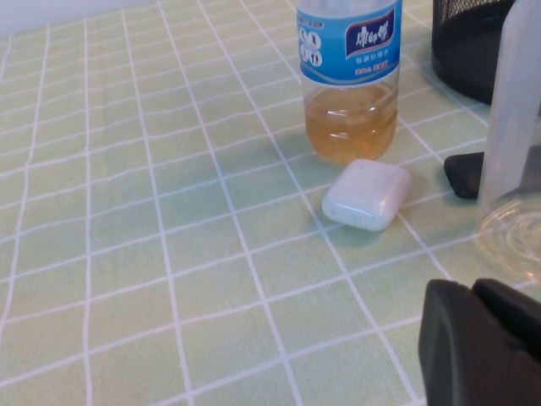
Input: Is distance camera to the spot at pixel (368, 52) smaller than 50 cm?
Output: yep
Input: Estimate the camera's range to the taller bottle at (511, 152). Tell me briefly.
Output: 26.2 cm.
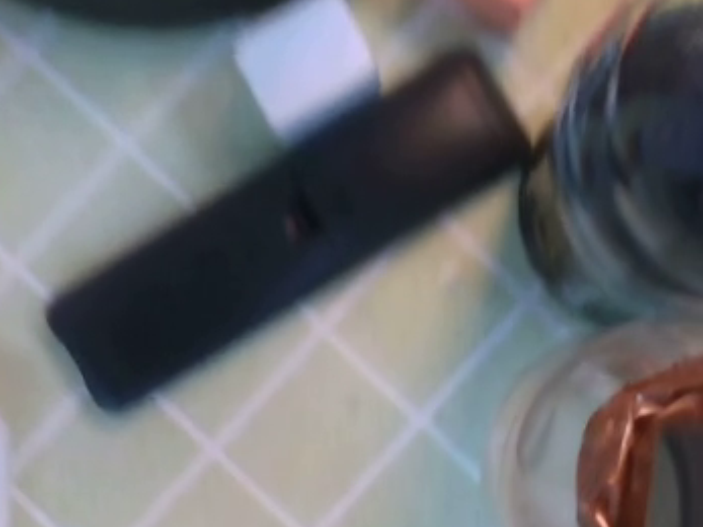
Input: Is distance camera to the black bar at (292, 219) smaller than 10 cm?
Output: nope
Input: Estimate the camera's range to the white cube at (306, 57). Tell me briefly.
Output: 33.2 cm.
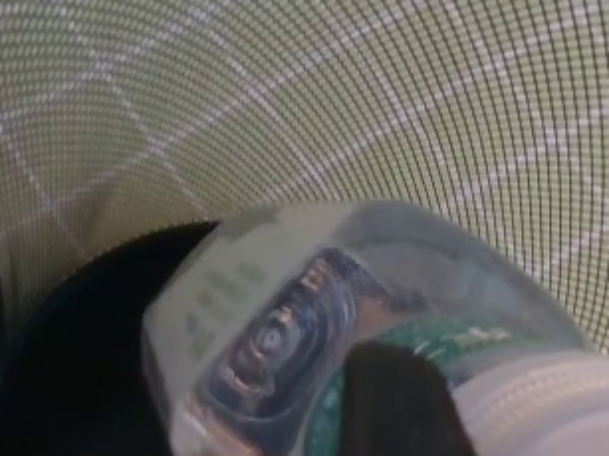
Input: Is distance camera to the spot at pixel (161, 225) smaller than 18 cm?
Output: nope
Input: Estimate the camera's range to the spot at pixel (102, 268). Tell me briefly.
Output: 42.8 cm.
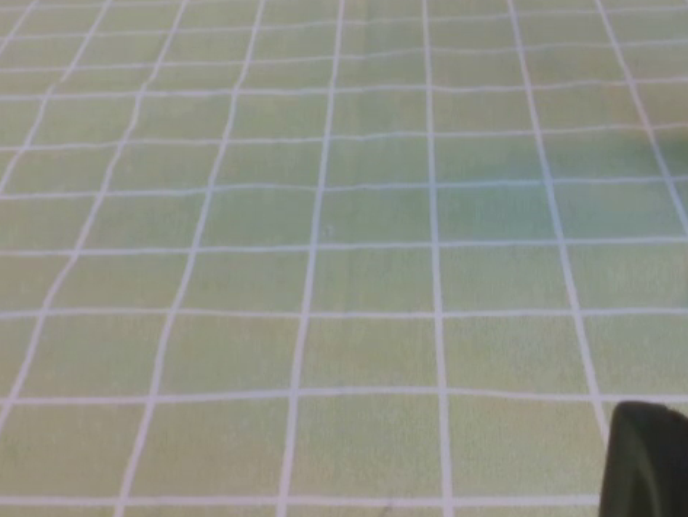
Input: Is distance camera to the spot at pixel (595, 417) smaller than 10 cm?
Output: nope
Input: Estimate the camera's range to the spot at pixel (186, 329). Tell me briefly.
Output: 31.8 cm.
